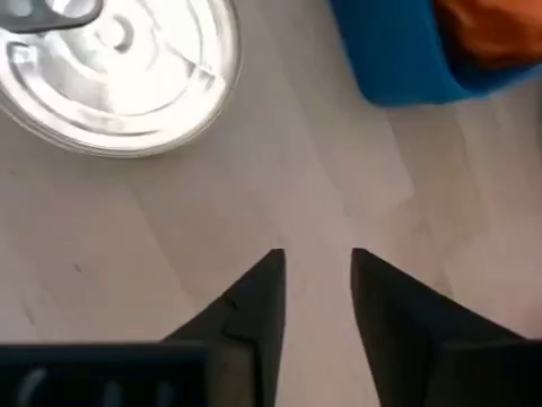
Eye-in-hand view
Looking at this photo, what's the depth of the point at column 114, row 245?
164 millimeters

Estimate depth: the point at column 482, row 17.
173 millimeters

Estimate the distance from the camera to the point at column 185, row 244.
174 millimeters

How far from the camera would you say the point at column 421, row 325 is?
62 millimeters

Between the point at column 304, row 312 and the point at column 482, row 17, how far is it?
174 millimeters

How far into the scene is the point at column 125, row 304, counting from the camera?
166 millimeters

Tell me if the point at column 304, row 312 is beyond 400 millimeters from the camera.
no

